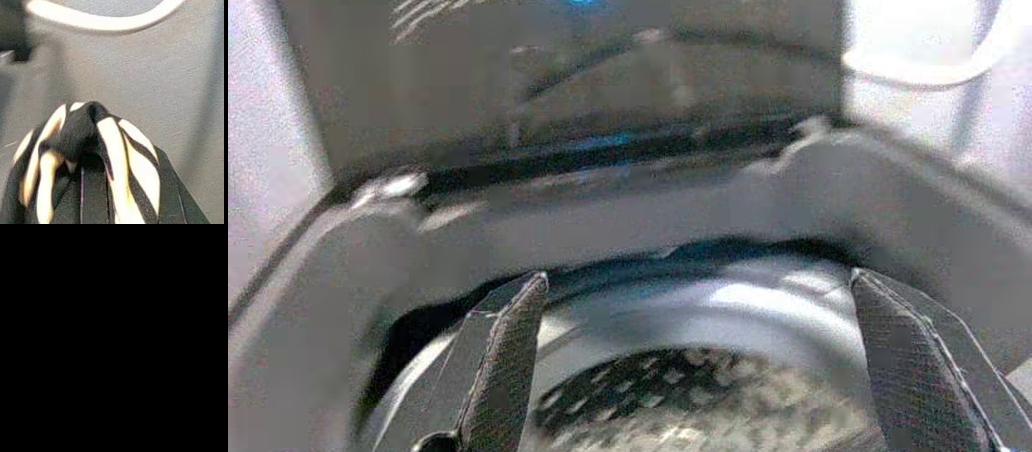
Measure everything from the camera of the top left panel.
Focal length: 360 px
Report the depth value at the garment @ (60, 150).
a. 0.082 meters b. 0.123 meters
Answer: a
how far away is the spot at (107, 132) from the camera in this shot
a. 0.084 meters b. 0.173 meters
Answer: a
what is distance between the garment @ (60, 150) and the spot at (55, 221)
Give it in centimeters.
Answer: 1.6 centimeters
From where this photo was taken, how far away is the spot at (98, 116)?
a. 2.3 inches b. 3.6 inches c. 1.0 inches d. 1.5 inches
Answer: b
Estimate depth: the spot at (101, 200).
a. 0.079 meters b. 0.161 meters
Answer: a
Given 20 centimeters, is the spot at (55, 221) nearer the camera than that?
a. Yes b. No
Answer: a
